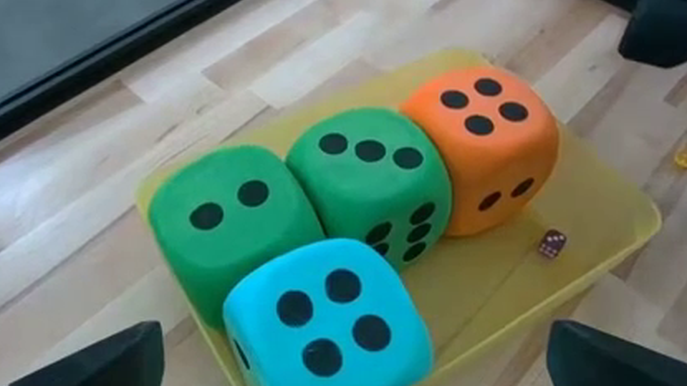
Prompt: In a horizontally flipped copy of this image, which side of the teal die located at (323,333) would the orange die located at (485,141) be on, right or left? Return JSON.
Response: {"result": "left"}

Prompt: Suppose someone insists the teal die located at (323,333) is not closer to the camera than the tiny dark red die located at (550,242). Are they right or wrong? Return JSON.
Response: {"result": "wrong"}

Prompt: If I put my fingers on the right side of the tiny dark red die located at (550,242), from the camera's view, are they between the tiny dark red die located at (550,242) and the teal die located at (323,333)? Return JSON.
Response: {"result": "no"}

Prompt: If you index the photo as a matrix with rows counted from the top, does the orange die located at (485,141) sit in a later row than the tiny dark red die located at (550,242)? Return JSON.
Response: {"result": "no"}

